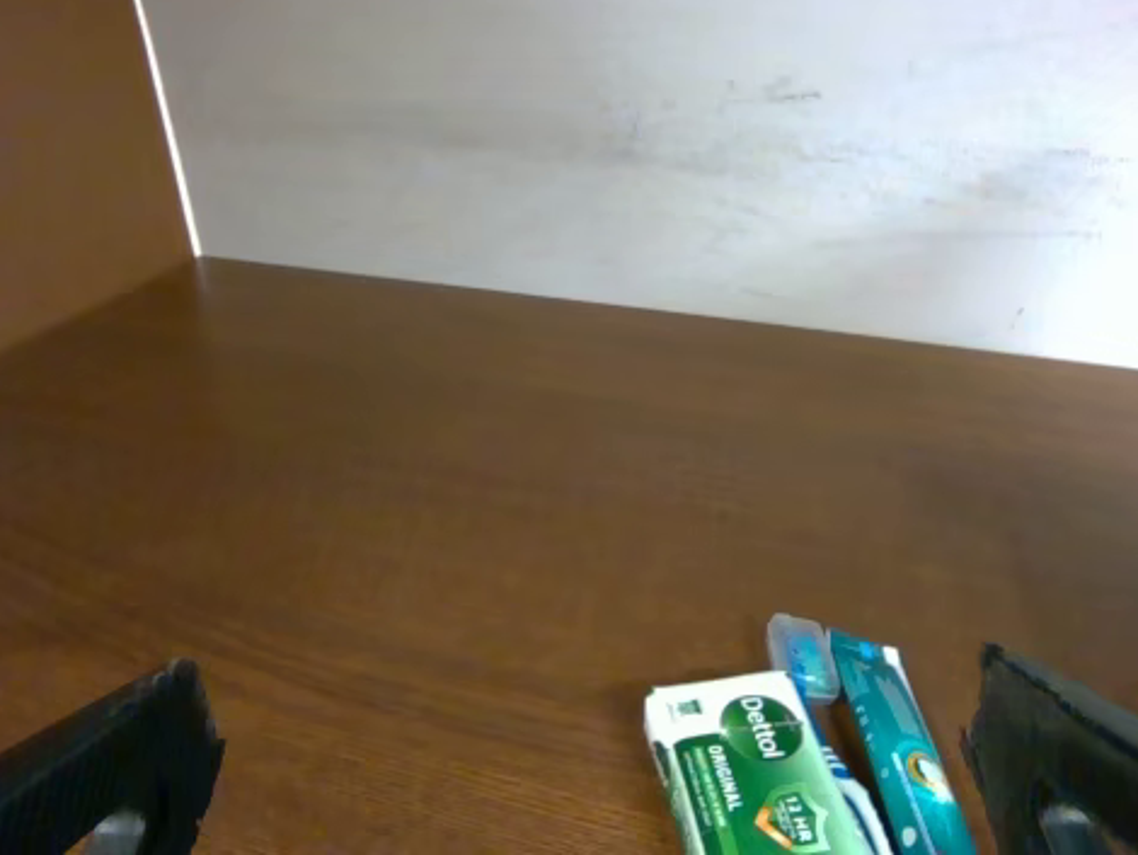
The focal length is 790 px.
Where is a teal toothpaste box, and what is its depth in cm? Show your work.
Position in the image: (884, 710)
Edges: (868, 754), (928, 733)
Apparent span = √((928 - 868)² + (754 - 733)²) = 64 px
Real span ≈ 2.3 cm
Distance = focal length · real span / apparent span = 790 · 2.3 / 64 = 28.4 cm
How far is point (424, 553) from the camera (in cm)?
38.4
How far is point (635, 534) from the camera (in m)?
0.40
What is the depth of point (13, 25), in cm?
56.4
